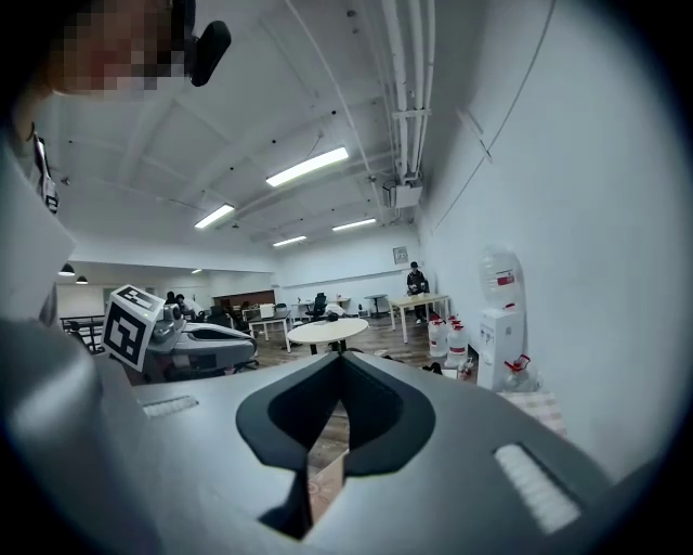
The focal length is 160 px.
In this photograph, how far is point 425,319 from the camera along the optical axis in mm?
3790

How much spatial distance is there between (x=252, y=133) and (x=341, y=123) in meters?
1.308

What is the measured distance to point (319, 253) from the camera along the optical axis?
5.881 meters

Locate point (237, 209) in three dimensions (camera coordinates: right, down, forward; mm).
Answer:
(-2715, -1628, 3538)

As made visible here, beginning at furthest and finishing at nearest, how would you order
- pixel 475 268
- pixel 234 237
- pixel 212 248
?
pixel 234 237, pixel 212 248, pixel 475 268

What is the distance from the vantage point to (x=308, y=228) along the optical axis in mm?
5271

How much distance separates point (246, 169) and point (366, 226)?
12.724ft

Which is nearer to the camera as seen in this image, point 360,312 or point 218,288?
point 360,312

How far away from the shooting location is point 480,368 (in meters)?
1.159

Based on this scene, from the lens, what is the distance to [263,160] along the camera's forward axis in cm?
233.5

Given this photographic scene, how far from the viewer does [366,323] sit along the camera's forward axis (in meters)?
1.918

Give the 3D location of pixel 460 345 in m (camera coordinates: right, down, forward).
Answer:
(1.465, 0.902, 1.743)

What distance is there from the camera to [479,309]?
1.670 m

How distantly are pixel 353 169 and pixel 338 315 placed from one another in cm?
266.6

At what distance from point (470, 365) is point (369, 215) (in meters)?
4.386

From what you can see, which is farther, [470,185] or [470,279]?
[470,279]

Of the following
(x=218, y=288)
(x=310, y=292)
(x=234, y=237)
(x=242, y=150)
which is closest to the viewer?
(x=242, y=150)

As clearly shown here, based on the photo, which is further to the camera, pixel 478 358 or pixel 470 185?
pixel 478 358

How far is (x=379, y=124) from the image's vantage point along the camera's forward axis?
1922 mm

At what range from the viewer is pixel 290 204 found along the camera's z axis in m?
3.774

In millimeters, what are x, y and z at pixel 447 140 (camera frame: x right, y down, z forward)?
(1224, -1608, 1447)

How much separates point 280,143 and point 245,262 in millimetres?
4277

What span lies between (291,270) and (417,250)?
4.605 m
